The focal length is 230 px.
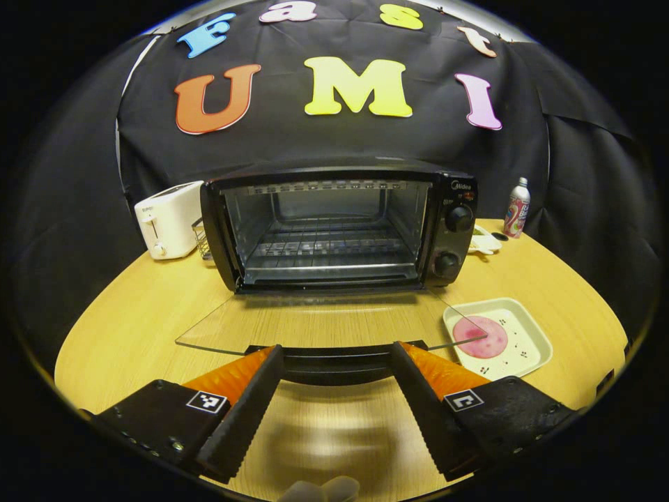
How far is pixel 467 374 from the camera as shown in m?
0.083

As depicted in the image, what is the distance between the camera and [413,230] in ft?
0.906

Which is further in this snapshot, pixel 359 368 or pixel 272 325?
pixel 272 325

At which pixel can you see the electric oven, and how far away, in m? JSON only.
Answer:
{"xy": [341, 226], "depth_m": 0.412}

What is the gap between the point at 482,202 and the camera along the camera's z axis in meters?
0.662

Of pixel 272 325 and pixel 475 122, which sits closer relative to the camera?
pixel 272 325

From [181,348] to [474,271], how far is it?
0.462 meters

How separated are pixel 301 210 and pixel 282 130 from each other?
31.1 cm

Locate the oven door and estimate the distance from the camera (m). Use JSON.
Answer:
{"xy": [314, 324], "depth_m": 0.251}

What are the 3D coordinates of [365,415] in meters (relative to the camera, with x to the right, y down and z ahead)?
(0.026, 0.164, 0.144)

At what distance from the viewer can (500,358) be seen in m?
0.172

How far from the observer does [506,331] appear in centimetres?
20.4

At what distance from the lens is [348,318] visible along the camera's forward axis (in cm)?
25.7

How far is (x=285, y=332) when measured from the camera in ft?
0.789

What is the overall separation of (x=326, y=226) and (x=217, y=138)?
470 mm

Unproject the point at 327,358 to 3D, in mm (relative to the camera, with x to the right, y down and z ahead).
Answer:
(-5, 83, 136)

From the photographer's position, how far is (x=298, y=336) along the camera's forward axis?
23.5 cm

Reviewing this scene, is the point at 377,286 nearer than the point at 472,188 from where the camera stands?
No

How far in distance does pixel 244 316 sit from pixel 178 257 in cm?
25.8

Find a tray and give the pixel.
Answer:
[533, 332]
